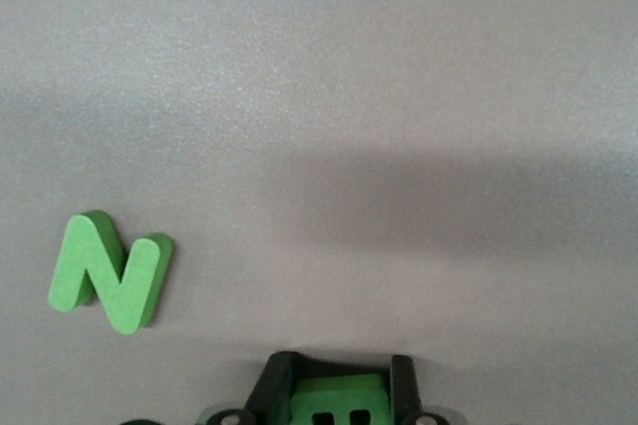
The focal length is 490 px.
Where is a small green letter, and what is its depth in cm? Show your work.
Pixel: (93, 267)
Opposite edges: (59, 253), (159, 289)
Size in the image = √((159 − 59)² + (289 − 253)²) = 106 px
Real size ≈ 3.1 cm
Distance = focal length × real size ÷ size in the image = 490 × 3.1 ÷ 106 = 14.3 cm
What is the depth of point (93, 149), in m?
0.149
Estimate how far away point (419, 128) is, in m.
0.146
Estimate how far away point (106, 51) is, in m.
0.144
